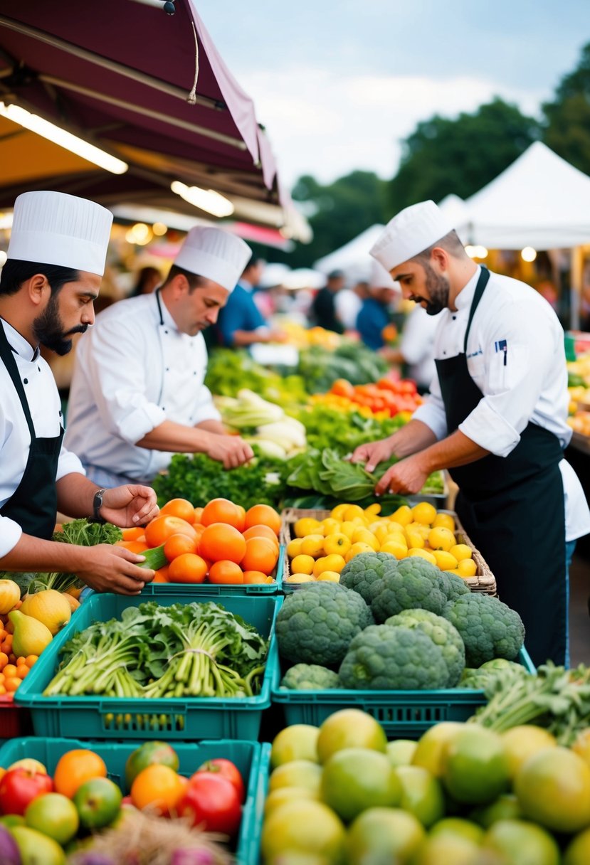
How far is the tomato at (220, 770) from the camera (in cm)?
179.8
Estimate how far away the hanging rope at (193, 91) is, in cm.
280.7
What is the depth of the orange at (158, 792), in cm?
170.5
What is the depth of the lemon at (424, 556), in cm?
306.1
